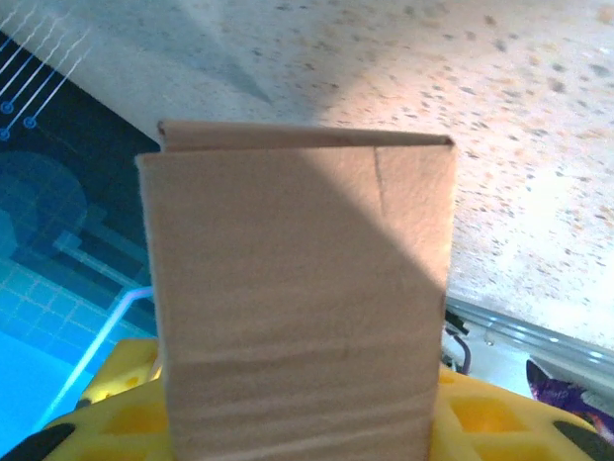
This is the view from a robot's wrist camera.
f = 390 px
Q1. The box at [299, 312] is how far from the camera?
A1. 5.3 cm

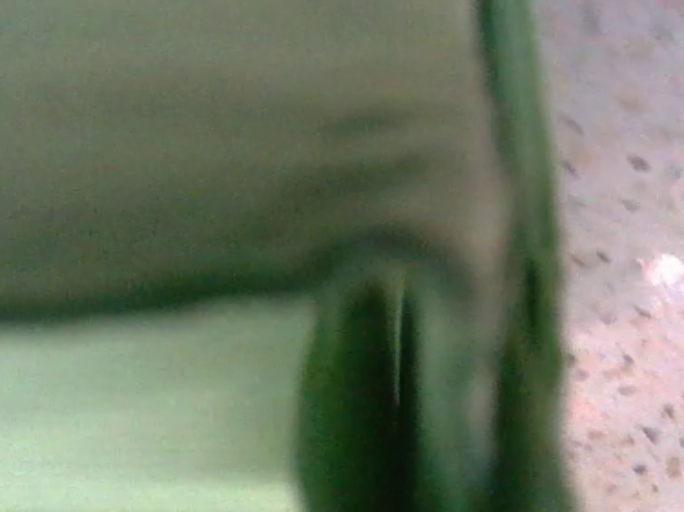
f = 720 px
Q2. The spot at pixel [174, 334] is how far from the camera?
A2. 12.1 cm

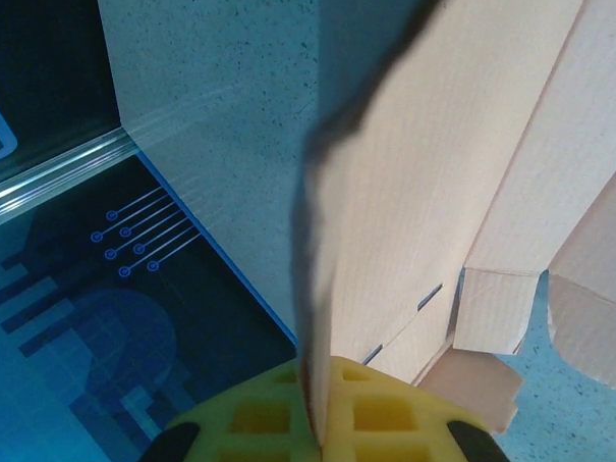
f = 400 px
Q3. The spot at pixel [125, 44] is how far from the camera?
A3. 44.9 cm

